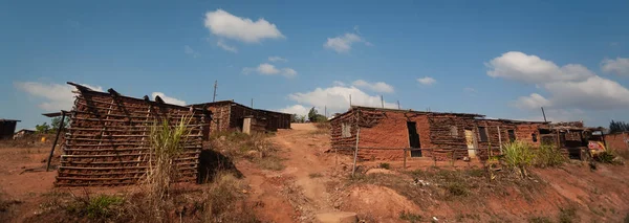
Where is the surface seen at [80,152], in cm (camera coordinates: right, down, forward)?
(-713, 124, 879)

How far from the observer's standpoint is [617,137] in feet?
88.0

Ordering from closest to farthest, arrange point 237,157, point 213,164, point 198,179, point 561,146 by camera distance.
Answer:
1. point 198,179
2. point 213,164
3. point 237,157
4. point 561,146

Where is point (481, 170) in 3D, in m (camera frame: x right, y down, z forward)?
(7.64, 2.68, 13.21)

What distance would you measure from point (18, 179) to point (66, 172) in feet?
6.48

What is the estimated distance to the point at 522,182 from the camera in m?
11.9

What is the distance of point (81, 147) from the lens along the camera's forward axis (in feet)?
29.0

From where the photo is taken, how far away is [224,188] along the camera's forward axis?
8.22 meters

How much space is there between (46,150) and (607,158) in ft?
114

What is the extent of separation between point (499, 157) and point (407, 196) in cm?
739

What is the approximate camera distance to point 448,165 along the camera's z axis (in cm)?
1490

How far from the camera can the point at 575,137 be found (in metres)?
23.2

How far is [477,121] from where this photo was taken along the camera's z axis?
65.6 feet

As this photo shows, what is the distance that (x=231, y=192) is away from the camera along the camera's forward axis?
842cm

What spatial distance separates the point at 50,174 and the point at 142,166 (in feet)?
12.3

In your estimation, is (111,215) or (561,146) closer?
(111,215)

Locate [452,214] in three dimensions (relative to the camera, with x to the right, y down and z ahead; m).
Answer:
(4.36, 3.25, 9.15)

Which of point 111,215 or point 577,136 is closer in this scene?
point 111,215

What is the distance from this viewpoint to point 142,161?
916cm

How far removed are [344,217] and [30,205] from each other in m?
7.36

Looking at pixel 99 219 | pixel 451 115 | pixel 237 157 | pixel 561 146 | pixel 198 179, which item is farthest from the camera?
pixel 561 146

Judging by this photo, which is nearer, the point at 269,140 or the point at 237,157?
the point at 237,157

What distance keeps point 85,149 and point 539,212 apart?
1554cm
